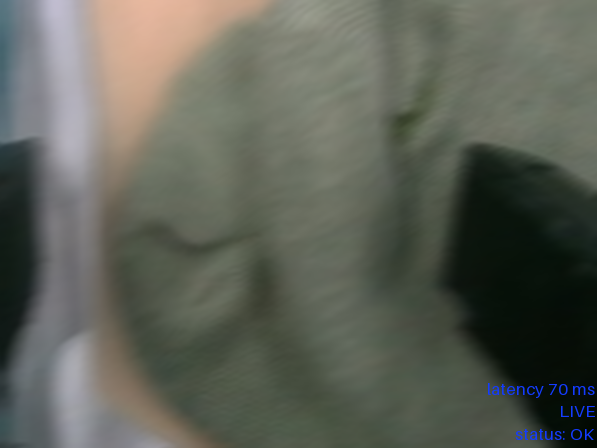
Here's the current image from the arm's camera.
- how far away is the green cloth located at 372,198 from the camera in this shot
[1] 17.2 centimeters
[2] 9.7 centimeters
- [2] 9.7 centimeters
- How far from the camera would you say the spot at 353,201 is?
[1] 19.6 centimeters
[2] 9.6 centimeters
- [2] 9.6 centimeters
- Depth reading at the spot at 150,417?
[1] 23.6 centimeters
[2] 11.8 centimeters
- [2] 11.8 centimeters
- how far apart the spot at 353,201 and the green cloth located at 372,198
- 0.3 centimeters
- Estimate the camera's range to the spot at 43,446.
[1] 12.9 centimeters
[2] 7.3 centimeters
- [1] 12.9 centimeters
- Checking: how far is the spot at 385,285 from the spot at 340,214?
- 1.3 centimeters
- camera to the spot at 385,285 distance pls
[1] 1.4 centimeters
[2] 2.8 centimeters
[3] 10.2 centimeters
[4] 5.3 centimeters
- [3] 10.2 centimeters
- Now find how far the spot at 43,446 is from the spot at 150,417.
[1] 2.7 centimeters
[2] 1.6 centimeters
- [1] 2.7 centimeters
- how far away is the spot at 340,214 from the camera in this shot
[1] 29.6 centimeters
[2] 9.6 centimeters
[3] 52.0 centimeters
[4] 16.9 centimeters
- [2] 9.6 centimeters
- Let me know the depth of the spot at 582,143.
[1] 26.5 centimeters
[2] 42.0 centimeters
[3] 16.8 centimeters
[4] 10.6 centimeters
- [4] 10.6 centimeters
